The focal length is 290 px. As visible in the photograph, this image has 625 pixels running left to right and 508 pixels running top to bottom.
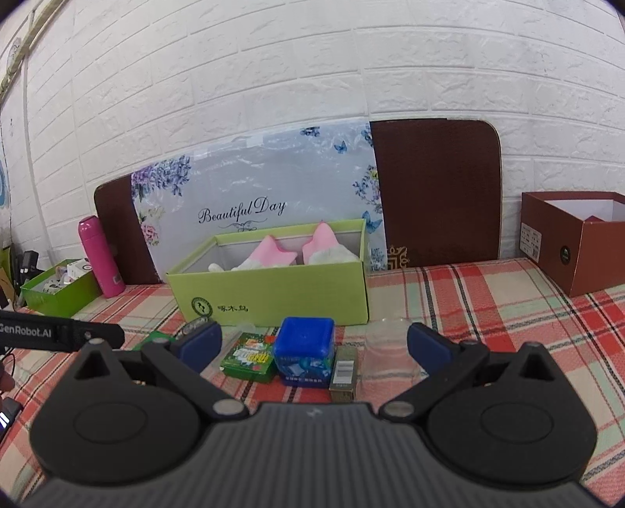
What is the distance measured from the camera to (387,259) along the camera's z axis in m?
0.485

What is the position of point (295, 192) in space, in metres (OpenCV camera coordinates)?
(-0.029, -0.098, 0.468)

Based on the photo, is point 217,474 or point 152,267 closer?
point 217,474

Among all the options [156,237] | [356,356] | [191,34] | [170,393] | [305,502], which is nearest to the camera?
[305,502]

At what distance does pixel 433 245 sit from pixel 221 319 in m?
0.357

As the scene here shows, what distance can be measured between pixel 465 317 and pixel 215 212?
0.440 metres

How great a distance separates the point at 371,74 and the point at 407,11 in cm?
14.2

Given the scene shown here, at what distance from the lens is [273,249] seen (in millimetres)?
483

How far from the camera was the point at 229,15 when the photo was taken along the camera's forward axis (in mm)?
380

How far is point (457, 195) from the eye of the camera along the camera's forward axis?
42.2 centimetres

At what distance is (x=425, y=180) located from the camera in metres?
0.424

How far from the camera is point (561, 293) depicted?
298 millimetres

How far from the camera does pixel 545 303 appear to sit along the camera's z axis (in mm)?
294

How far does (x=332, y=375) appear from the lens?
10.37 inches

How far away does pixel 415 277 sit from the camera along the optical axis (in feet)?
1.420

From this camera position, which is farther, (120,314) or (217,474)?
(120,314)

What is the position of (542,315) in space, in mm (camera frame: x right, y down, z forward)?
(293, 79, 278)

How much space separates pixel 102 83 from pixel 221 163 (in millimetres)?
415

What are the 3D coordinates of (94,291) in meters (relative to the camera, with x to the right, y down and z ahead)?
(-0.542, 0.095, 0.567)

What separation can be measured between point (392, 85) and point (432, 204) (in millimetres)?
205

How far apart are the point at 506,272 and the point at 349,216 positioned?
0.275m

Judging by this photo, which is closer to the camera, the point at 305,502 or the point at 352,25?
the point at 305,502

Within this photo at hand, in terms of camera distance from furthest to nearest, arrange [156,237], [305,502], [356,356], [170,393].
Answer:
[156,237] > [356,356] > [170,393] > [305,502]
